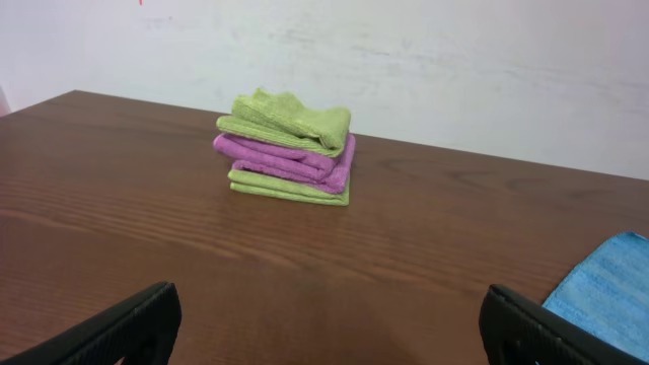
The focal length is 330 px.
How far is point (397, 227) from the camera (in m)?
0.400
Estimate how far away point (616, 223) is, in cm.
46.6
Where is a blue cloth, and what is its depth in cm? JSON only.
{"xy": [598, 299], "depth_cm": 33.5}
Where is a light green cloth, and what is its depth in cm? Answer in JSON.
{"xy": [271, 120], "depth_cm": 38.9}
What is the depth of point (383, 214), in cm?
41.9
